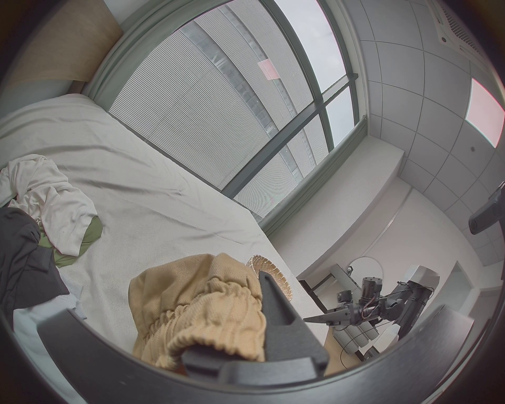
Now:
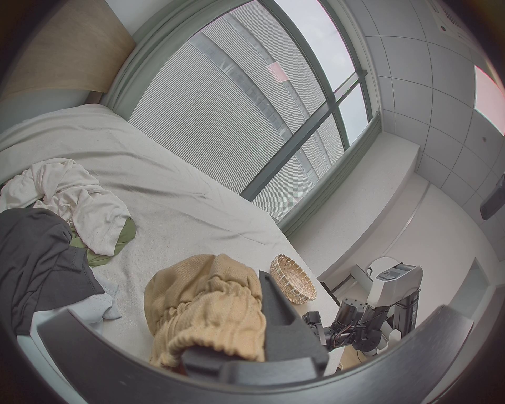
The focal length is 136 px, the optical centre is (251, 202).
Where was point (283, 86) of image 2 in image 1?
[273, 84]
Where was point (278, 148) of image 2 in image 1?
[261, 145]
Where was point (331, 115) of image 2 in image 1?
[317, 115]
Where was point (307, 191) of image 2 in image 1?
[289, 190]
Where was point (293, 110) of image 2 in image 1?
[282, 108]
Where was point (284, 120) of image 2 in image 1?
[272, 118]
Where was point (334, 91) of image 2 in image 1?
[322, 92]
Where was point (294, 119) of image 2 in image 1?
[282, 118]
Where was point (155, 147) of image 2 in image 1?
[133, 140]
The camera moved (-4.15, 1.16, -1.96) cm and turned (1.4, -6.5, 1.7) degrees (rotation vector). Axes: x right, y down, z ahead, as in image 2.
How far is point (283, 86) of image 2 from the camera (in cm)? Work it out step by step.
Match in image 1: (273, 84)
Lens distortion: too large to triangulate
Estimated depth ≈ 106.7 cm
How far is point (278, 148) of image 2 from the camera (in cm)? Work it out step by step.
Match in image 1: (261, 145)
Lens distortion: small
Without the rotation = (261, 145) rotated by (-1.4, 6.5, -1.7) degrees = (275, 148)
Disparity in x = 275 - 278 = -3 px, too small to triangulate
Estimated depth ≈ 146.2 cm
